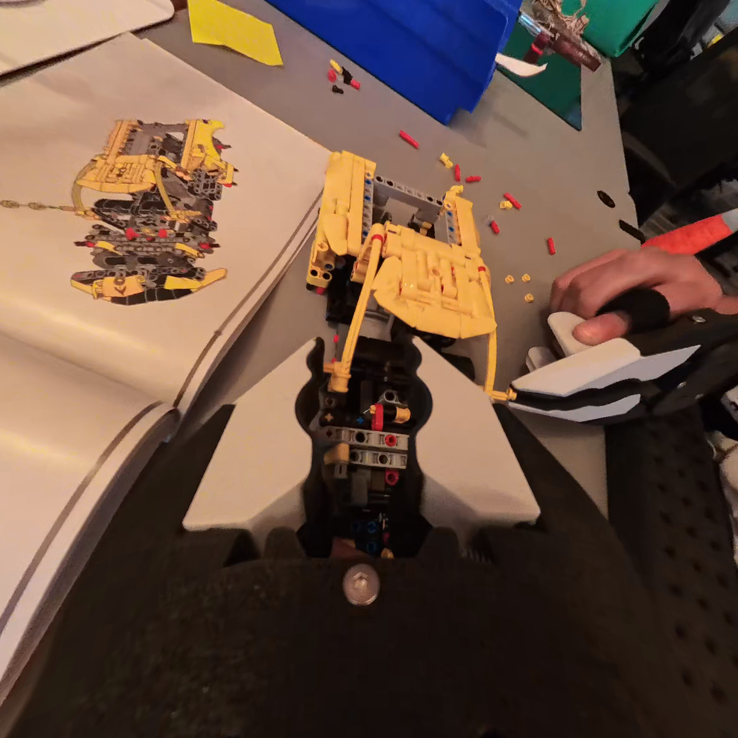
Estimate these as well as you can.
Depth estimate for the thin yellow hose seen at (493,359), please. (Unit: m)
0.168
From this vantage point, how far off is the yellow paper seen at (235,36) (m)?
0.291
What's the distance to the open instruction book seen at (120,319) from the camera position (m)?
0.142
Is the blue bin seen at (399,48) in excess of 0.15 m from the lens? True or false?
true
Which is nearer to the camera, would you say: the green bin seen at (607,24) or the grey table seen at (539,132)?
grey table
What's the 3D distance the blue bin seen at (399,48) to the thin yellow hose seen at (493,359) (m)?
0.375
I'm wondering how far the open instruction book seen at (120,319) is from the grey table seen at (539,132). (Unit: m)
0.613
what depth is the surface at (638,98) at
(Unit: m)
1.020
